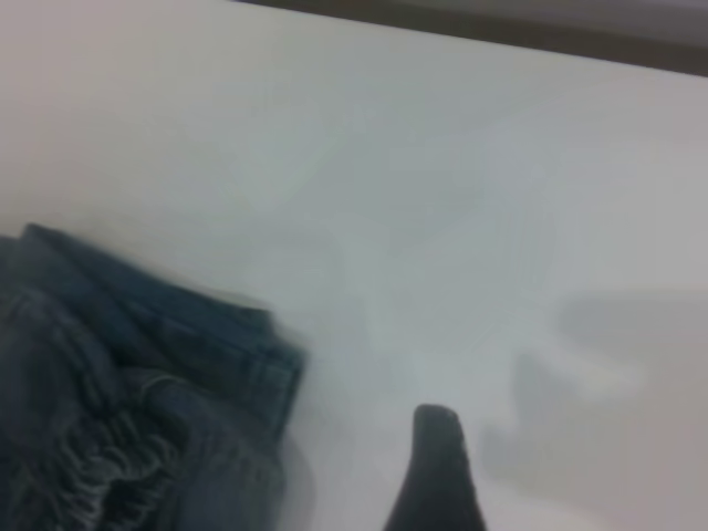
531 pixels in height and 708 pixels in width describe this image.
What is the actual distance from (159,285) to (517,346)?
0.204m

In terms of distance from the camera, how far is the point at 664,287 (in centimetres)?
33.8

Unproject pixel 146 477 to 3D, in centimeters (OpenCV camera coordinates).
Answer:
(-11.0, 11.3, 37.0)

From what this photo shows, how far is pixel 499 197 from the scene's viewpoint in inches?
14.30

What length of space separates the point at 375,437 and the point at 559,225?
0.147m

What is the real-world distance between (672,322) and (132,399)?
0.288 meters

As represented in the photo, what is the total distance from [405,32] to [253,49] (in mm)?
92

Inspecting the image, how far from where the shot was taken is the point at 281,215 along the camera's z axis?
1.256ft

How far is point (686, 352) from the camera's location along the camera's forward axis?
330 mm

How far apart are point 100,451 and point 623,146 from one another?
32.6 cm

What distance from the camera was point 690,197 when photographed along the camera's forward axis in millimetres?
346

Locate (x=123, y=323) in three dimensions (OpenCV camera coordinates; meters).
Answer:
(-0.130, 0.030, 0.391)

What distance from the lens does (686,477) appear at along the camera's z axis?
0.322 meters

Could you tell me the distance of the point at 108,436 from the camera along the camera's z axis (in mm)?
375

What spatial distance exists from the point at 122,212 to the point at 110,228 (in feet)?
0.038

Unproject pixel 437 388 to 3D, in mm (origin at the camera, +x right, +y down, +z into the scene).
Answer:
(47, 61, 350)

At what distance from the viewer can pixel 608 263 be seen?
1.131ft

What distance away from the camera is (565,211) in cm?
35.5
